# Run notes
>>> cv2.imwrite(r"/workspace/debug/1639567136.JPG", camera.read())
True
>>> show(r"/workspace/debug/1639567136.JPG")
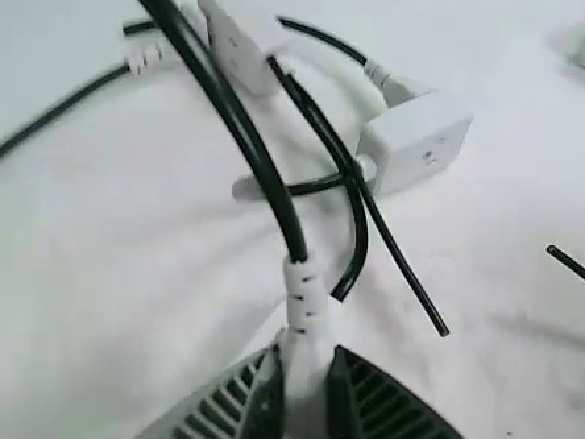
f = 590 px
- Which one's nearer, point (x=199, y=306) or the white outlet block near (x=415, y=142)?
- point (x=199, y=306)
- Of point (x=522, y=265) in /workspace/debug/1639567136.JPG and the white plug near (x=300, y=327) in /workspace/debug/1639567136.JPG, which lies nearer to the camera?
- the white plug near (x=300, y=327) in /workspace/debug/1639567136.JPG
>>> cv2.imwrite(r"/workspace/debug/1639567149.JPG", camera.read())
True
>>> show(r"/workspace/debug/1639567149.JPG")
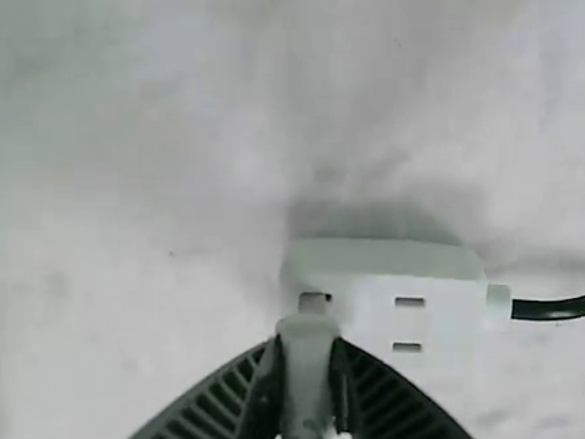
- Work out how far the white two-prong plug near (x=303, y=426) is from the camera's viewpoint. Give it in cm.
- 11.8 centimeters
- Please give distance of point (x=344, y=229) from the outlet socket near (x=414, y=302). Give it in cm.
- 2.7 centimeters
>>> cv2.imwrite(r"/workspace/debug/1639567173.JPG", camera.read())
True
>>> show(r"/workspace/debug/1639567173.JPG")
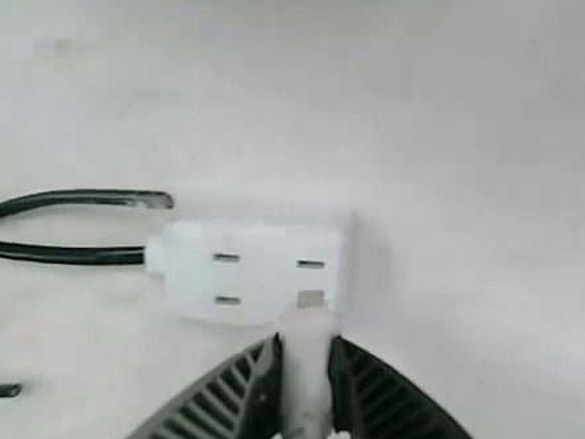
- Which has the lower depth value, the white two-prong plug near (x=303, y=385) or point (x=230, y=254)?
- the white two-prong plug near (x=303, y=385)
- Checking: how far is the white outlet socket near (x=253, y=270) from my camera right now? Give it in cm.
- 16.3 centimeters
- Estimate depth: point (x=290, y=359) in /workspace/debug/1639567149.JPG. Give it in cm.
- 12.4 centimeters
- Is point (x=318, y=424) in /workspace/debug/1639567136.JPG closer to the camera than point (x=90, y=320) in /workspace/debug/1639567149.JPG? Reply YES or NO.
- YES
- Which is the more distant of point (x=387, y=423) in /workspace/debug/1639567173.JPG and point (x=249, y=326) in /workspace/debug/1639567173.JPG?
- point (x=249, y=326) in /workspace/debug/1639567173.JPG
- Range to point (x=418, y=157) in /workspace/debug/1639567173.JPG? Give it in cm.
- 16.3 centimeters
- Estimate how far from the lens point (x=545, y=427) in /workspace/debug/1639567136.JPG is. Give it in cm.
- 19.8 centimeters
